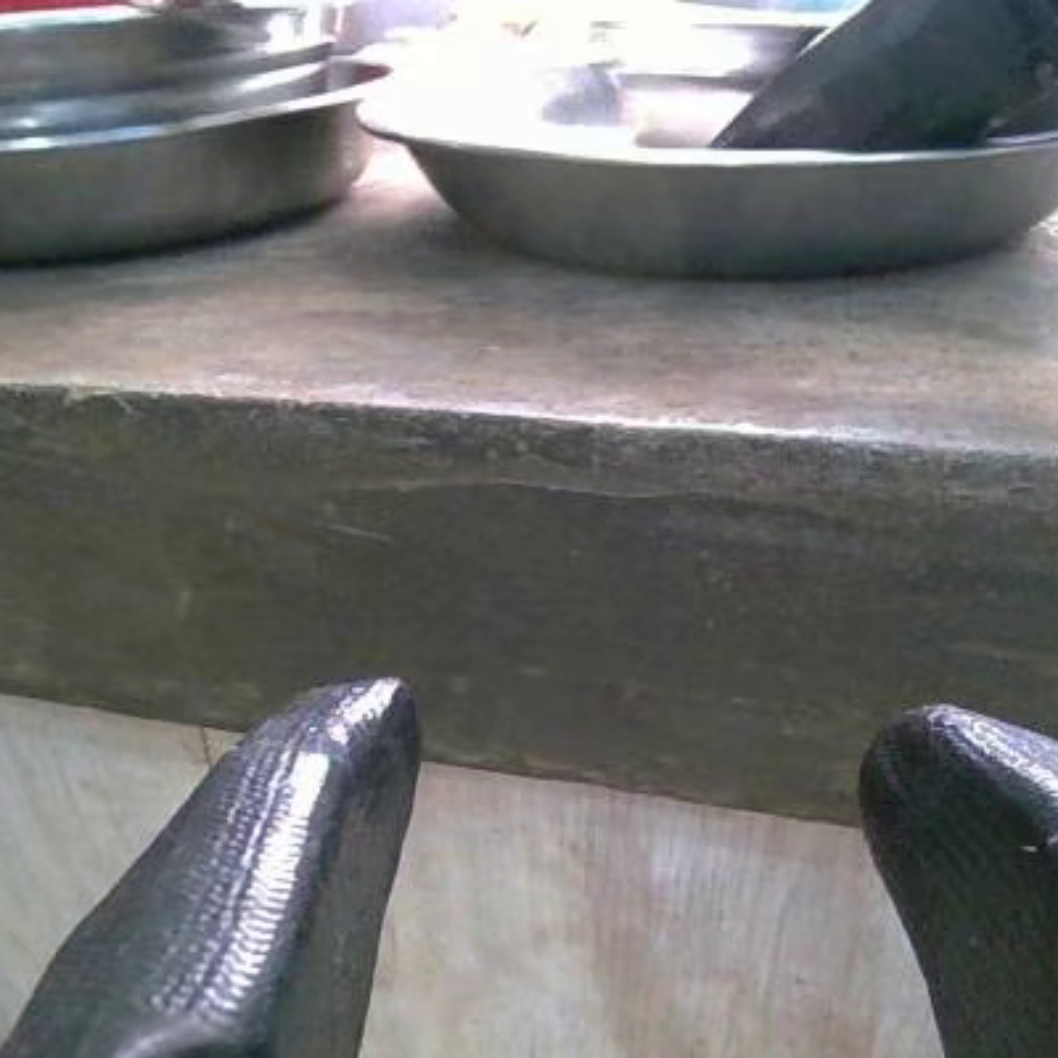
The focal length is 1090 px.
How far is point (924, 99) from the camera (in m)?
0.216
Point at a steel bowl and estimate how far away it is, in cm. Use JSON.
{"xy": [530, 173], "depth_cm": 22.5}
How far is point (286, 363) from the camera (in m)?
0.201
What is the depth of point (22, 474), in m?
0.208
